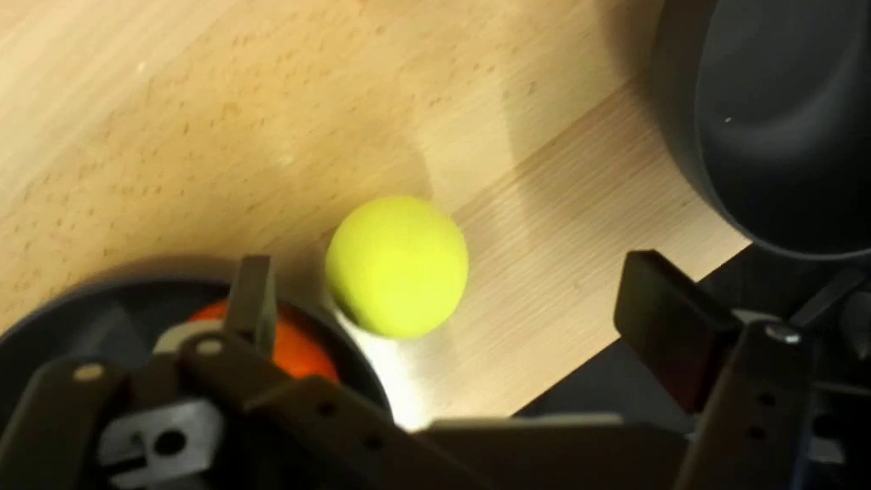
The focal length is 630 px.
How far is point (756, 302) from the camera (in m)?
1.472
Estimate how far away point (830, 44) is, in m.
0.288
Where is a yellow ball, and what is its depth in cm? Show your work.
Location: (396, 255)
Edges: (348, 216), (448, 316)
Size in pixels = sqrt((448 - 348)^2 + (316 - 216)^2) = 141 px
Real size ≈ 5.7 cm
Distance = focal length * real size / size in pixels = 630 * 5.7 / 141 = 25.5 cm
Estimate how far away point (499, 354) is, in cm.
33.2
